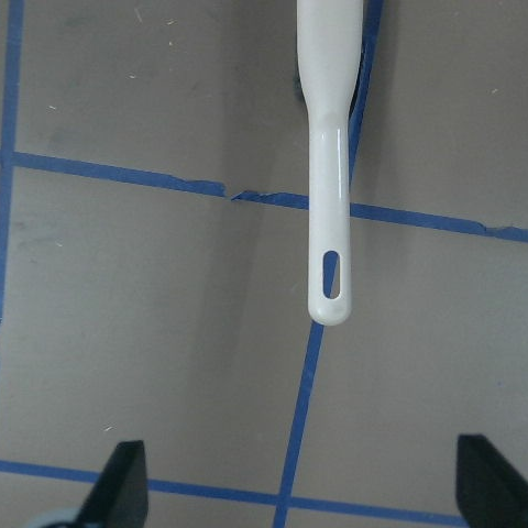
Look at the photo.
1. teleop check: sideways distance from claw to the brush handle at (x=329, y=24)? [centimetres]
2.7 right
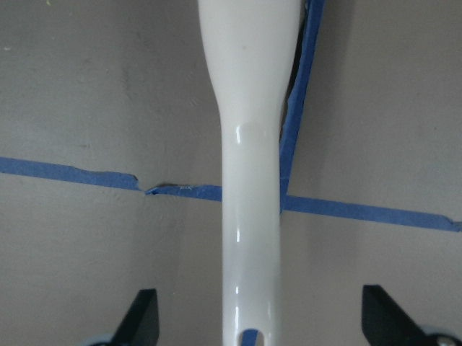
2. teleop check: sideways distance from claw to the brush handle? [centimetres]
0.6 left
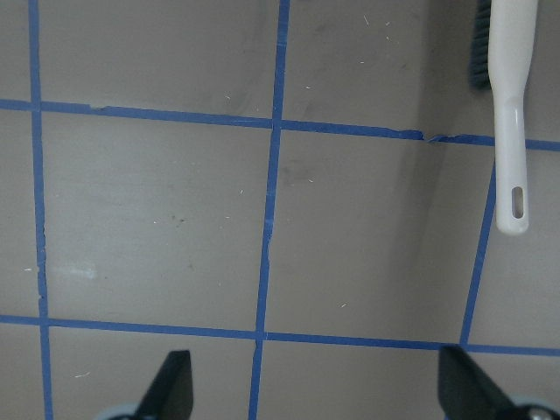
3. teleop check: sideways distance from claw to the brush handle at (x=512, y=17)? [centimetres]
18.6 right
